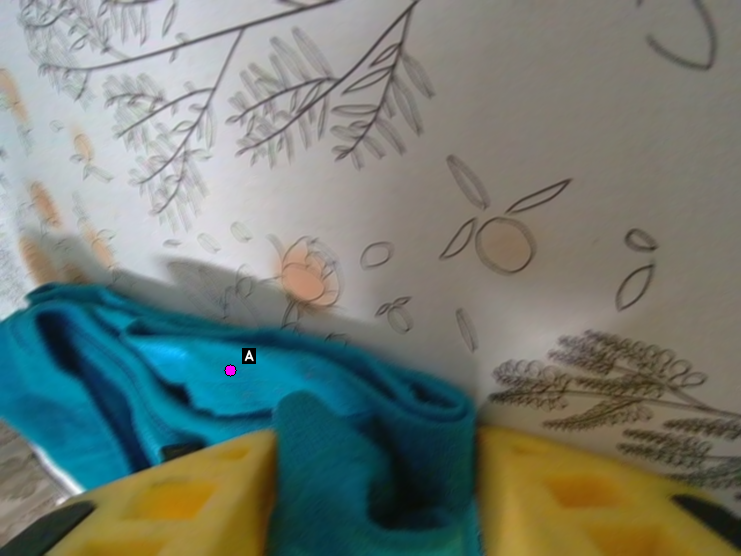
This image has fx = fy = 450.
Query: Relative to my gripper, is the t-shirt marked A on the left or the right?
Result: Left!
